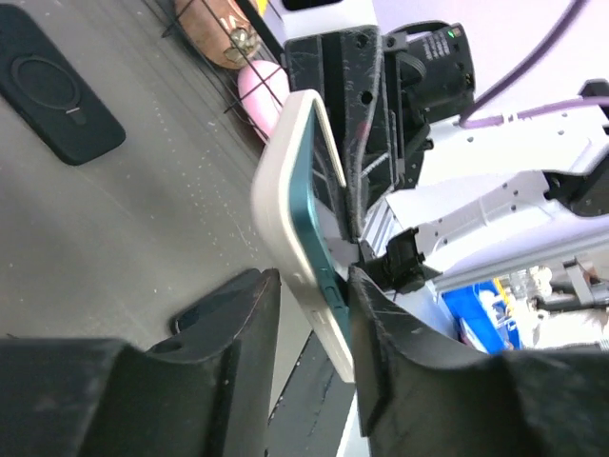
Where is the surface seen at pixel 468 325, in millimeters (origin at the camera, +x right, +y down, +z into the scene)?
(427, 257, 990)

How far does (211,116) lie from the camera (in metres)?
0.523

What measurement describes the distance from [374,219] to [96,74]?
0.597m

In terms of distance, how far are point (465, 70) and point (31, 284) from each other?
371 millimetres

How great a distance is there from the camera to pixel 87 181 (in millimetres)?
347

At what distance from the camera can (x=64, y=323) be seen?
11.44 inches

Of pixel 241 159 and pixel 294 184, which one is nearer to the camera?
pixel 294 184

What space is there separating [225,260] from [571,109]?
15.74 inches

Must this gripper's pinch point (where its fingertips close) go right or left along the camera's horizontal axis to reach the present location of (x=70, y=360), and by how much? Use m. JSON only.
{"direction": "left", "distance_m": 0.023}

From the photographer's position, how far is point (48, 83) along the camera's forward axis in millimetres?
339

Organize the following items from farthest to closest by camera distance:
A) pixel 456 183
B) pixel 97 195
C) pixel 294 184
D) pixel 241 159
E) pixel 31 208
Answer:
pixel 456 183
pixel 241 159
pixel 97 195
pixel 31 208
pixel 294 184

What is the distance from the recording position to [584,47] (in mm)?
631

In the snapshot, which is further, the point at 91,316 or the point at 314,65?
the point at 91,316

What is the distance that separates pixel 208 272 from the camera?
1.381ft

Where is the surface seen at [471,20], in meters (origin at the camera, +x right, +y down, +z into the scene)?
(0.292, -0.375, 0.661)

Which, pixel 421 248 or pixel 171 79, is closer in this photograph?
pixel 171 79

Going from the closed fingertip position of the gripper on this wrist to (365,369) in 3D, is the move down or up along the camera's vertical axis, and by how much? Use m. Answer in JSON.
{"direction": "down", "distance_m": 0.017}

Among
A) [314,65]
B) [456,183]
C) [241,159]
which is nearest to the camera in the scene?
[314,65]

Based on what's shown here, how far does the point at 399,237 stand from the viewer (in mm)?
604

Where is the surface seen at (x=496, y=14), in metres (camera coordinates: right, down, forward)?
(0.327, -0.375, 0.643)

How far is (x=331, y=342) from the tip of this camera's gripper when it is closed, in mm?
36

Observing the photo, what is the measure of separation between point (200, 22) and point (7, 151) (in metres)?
0.302

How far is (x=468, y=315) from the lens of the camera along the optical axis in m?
0.982

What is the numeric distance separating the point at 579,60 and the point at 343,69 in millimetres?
655

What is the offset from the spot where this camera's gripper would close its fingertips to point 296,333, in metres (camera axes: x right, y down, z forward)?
(-0.018, 0.122, 0.351)

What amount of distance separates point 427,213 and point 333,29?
2.508 ft

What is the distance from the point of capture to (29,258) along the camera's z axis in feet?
0.945
